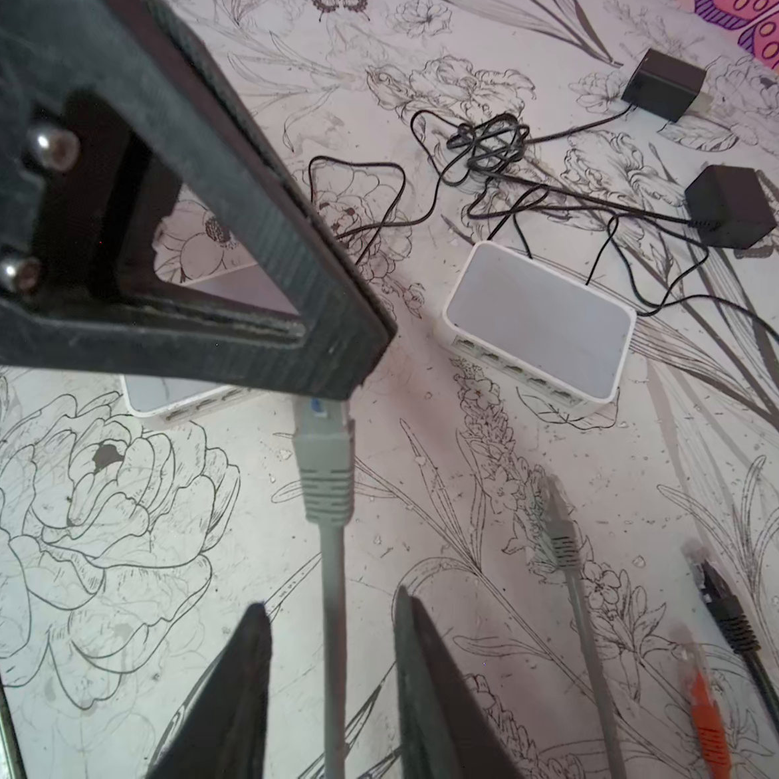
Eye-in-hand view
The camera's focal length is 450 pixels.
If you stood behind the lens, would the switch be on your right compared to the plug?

yes

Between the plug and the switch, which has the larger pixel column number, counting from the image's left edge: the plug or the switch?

the switch

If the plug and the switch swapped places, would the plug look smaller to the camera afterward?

yes

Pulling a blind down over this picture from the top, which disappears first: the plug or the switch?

the switch

